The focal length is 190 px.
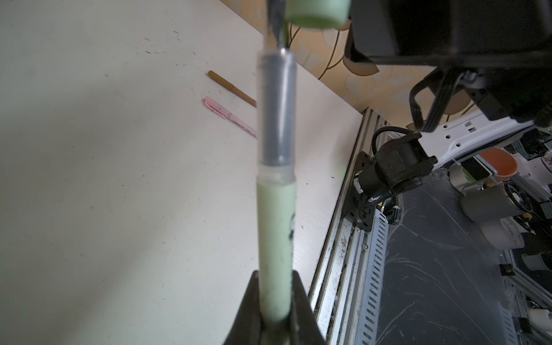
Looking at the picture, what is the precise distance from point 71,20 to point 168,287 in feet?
1.57

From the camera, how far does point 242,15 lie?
63.7 centimetres

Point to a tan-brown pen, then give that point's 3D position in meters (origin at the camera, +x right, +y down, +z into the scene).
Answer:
(231,87), at (-0.097, -0.175, 0.427)

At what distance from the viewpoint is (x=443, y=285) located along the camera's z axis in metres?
0.42

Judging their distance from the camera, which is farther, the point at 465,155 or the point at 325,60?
the point at 325,60

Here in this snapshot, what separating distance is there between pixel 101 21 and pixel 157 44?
101 millimetres

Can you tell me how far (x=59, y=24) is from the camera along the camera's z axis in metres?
0.34

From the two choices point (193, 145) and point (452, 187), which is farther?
point (452, 187)

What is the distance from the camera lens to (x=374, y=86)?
1.973ft

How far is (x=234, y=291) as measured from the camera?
269 mm

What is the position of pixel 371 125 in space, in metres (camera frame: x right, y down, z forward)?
(0.295, -0.133, 0.594)

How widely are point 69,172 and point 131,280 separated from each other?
0.523ft

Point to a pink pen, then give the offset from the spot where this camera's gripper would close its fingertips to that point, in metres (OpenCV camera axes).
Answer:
[230,116], offset (-0.092, -0.157, 0.301)

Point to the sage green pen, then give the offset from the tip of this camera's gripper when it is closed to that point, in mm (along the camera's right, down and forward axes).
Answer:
[276,227], offset (1, -35, -35)

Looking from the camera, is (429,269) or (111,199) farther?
(429,269)

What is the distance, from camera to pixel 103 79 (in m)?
0.33

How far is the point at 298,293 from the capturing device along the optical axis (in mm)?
75

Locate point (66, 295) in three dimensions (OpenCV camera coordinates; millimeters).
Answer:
(-226, 125, 208)

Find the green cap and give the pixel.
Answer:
[316,11]

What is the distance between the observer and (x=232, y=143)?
1.224 feet

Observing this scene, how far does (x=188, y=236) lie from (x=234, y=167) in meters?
0.13
